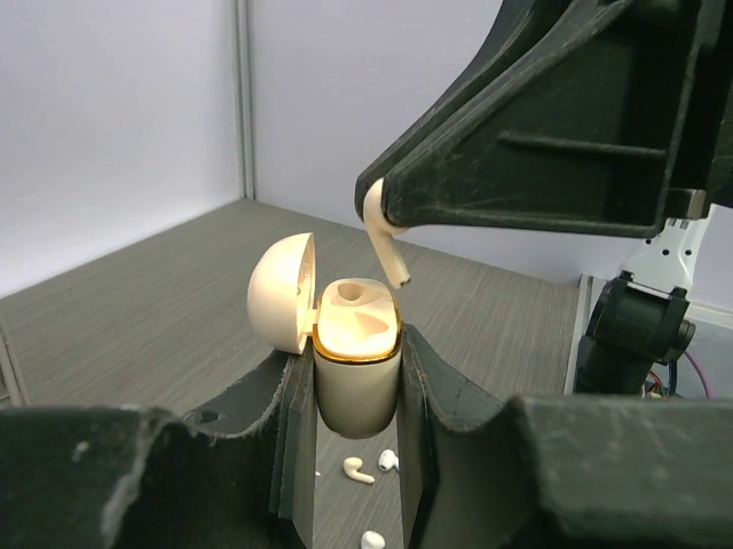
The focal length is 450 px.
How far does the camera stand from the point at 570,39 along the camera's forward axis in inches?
4.43

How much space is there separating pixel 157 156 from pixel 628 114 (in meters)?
0.821

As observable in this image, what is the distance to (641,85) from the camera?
0.125m

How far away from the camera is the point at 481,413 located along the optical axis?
0.073 metres

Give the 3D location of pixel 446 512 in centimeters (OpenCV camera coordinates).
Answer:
(1.1, 3.2, 6.1)

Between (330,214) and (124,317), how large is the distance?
47.6 cm

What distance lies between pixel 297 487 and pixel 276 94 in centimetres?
92.5

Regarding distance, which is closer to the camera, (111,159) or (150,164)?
(111,159)

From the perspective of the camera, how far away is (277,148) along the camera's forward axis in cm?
94.8

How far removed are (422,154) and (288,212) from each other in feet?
2.821

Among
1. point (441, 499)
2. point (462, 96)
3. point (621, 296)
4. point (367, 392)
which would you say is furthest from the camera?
point (621, 296)

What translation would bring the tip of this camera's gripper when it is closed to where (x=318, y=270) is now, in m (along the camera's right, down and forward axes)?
(-0.076, -0.029, 0.581)

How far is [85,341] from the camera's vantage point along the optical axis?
53.2 cm

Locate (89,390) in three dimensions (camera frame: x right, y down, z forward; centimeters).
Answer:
(-29.0, 11.9, 46.5)

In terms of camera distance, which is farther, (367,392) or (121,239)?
(121,239)

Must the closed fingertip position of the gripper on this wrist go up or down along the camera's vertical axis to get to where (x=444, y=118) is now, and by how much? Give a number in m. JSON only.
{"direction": "up", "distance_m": 0.066}

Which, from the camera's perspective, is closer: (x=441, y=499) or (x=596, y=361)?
(x=441, y=499)

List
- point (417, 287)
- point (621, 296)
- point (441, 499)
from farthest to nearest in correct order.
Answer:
point (417, 287), point (621, 296), point (441, 499)

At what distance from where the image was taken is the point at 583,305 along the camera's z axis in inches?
27.32

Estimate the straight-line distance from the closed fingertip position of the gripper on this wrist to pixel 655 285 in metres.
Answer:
0.399

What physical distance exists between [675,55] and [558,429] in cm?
13.0

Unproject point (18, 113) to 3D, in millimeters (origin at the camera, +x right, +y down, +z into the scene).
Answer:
(-458, -215, 584)

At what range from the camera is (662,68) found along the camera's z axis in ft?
0.396

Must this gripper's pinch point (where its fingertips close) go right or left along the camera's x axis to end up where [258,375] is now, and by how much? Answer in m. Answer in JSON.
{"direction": "left", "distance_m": 0.020}

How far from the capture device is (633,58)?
4.85 inches

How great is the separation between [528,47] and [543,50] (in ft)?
0.109

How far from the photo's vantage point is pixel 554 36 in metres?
0.118
